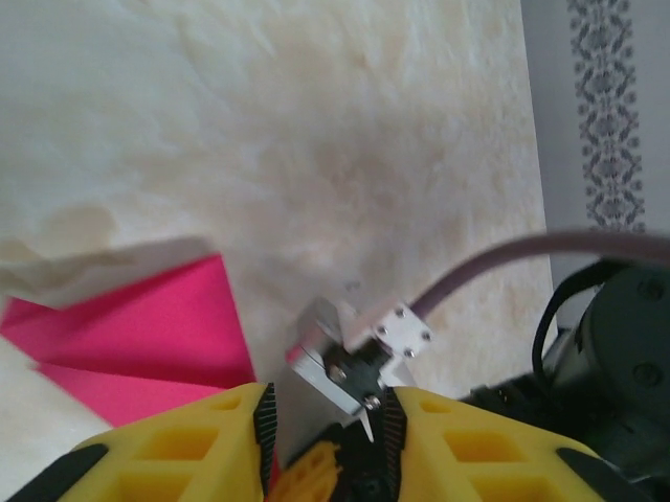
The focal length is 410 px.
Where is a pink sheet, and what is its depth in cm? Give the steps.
Position in the image: (154, 345)
Endpoints: (37, 368), (239, 325)
Size in pixels = √((239 − 37)² + (368 − 325)²) = 207 px
Physical size ≈ 8.2 cm
Distance = focal length × physical size / size in pixels = 410 × 8.2 / 207 = 16.2 cm
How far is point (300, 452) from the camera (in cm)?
22.5
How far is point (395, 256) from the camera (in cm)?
30.4
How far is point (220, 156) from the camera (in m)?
0.198
